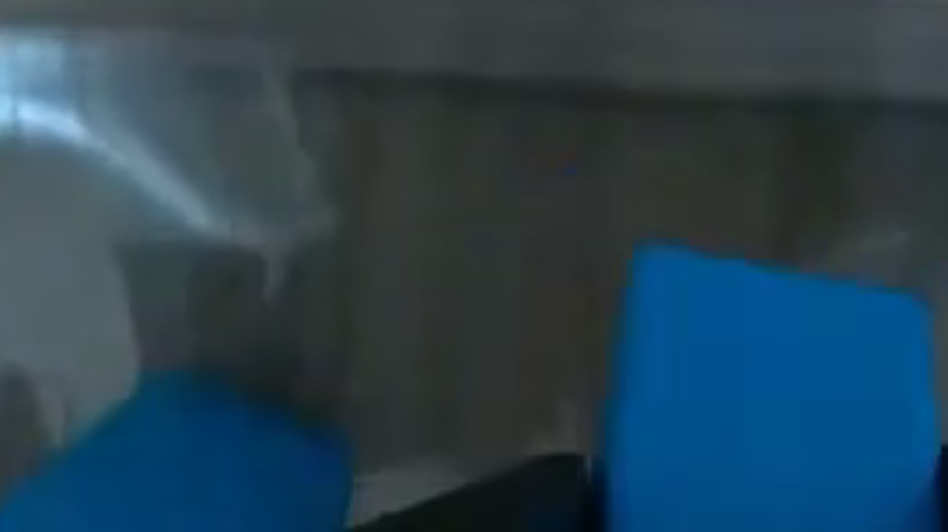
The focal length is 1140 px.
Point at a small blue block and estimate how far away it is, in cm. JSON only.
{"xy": [767, 428], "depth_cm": 9.8}
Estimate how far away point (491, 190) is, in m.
0.161
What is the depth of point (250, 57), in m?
0.152
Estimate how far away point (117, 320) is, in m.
0.153
